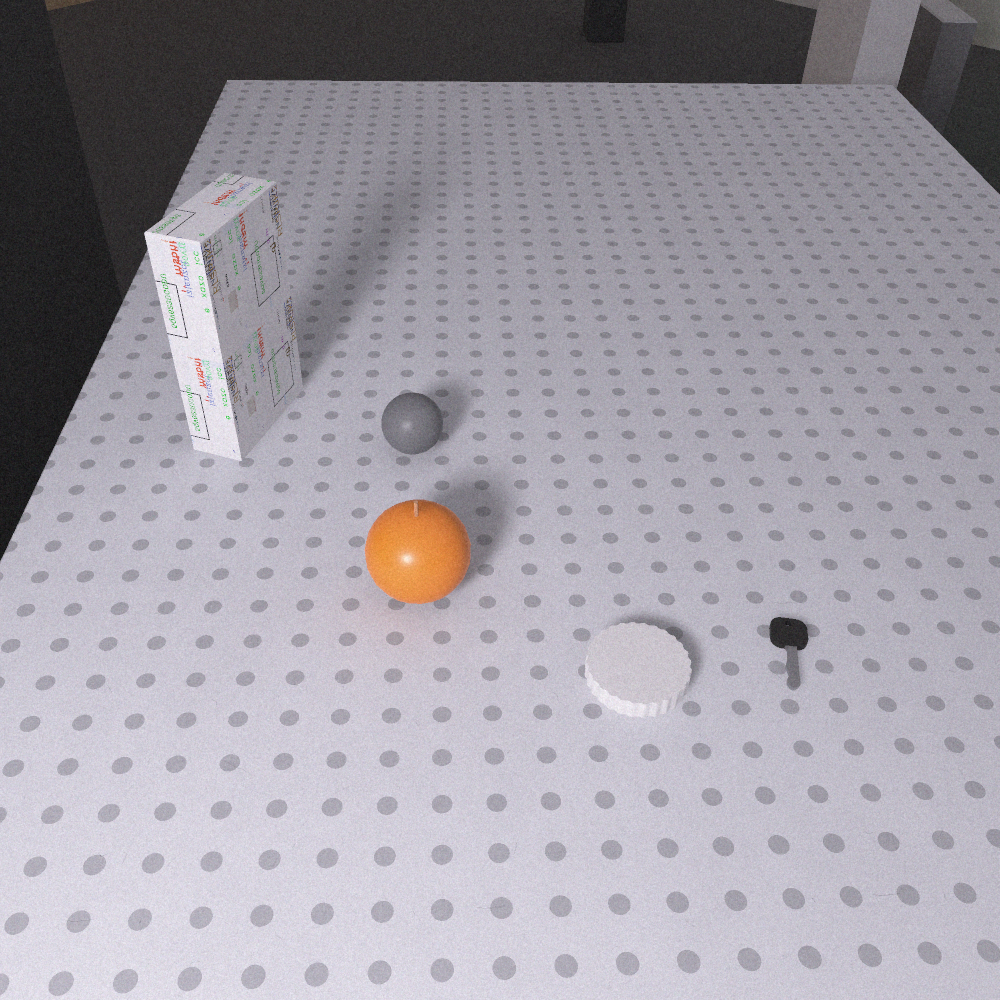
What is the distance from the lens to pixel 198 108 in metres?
2.816

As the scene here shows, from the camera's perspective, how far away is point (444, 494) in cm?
66.7

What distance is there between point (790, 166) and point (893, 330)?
0.338m

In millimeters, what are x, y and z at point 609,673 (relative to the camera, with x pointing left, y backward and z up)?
(-59, -541, -94)

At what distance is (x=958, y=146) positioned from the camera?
8.947ft

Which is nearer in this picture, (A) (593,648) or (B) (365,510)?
(A) (593,648)

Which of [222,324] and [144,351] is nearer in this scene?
[222,324]

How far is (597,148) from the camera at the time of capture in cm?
111.8

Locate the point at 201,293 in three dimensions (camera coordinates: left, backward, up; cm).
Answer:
(18.1, -60.4, 12.5)

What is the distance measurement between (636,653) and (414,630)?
128 millimetres

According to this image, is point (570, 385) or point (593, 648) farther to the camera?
point (570, 385)

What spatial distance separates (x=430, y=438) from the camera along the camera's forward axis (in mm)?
678

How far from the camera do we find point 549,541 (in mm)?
635

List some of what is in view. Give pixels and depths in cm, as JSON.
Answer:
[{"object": "box", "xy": [228, 312], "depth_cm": 62.7}, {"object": "key", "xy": [790, 643], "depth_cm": 57.0}]

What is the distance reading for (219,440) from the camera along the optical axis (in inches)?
26.84

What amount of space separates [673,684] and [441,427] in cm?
24.9

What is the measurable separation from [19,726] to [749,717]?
38.6 centimetres

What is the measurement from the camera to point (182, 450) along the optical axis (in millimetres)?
696
